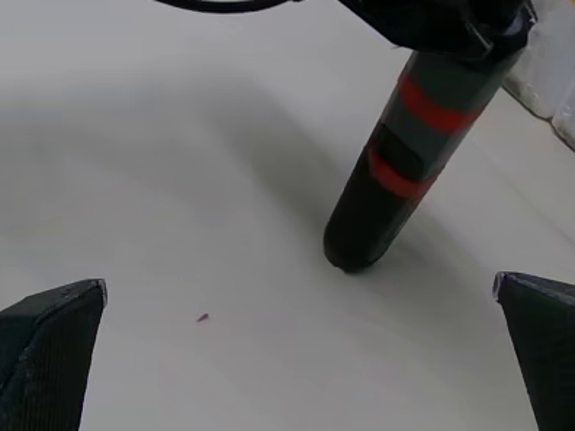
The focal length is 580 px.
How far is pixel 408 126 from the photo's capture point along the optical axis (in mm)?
229

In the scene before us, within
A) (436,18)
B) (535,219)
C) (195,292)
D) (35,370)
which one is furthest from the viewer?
(535,219)

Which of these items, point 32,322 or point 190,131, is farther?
point 190,131

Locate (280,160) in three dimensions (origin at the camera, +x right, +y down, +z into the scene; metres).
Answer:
(-0.004, -0.033, 0.355)

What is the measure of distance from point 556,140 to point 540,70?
51mm

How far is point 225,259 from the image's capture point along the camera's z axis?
295 mm

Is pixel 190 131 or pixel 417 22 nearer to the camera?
pixel 417 22

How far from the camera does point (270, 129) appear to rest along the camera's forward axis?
1.229 ft

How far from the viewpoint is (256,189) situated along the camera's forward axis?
33.5 centimetres

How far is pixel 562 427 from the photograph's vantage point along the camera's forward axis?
0.083m

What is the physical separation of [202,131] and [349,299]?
14.8 centimetres

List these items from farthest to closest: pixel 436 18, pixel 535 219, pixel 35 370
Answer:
pixel 535 219 > pixel 436 18 > pixel 35 370

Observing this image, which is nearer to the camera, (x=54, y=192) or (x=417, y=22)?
(x=417, y=22)

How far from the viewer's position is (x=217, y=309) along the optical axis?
10.75 inches

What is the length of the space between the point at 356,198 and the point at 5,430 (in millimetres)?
220

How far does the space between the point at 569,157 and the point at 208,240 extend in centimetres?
26.6

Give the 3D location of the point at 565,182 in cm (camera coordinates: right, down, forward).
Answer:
(18.3, -2.2, 39.3)

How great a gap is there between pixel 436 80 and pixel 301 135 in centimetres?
17.4

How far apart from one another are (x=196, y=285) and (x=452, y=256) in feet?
0.467

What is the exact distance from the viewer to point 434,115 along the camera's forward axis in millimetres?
219

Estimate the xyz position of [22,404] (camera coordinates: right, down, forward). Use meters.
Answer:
(-0.031, 0.022, 0.064)

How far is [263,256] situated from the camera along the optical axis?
0.986 feet

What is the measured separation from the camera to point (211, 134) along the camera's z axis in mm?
364
